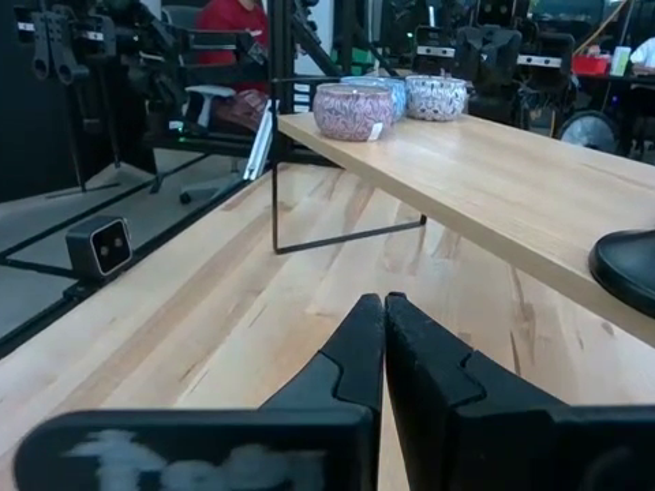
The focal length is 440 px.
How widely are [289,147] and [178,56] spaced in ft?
0.85

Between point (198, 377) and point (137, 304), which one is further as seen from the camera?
point (137, 304)

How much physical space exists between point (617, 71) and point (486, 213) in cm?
371.1

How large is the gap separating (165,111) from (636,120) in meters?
3.61

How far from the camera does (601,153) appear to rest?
0.33m

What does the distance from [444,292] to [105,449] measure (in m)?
0.41

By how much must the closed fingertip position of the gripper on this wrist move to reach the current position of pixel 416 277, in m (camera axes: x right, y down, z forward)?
(0.074, 0.014, 0.337)

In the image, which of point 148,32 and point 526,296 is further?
point 148,32

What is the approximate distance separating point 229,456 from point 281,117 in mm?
404

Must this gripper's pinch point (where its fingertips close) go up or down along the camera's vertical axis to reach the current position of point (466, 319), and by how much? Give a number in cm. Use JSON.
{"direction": "down", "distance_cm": 4.6}

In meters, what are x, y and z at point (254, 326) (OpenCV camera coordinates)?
(-0.059, 0.066, 0.369)

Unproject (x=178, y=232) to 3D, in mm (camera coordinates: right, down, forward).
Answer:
(-172, -15, 524)

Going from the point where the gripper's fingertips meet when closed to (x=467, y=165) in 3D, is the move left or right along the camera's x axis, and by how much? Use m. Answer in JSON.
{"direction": "right", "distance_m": 0.076}

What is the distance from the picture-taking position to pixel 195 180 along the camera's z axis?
10.372 feet

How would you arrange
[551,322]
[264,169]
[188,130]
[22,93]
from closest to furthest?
[551,322], [264,169], [188,130], [22,93]

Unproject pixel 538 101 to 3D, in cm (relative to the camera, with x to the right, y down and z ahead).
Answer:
(26.0, -17.7, 53.3)

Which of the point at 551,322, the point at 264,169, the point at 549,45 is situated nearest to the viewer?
the point at 551,322

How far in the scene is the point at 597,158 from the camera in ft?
1.04

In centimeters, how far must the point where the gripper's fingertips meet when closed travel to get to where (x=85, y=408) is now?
26.1

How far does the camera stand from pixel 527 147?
13.21 inches

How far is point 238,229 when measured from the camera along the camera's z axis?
1.758 feet

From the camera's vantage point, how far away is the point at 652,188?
0.843ft

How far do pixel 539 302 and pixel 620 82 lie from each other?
134.95 inches

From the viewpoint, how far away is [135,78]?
78.9cm

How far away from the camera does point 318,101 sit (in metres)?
0.34

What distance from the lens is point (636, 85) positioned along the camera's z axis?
3063mm

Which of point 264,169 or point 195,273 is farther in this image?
point 264,169
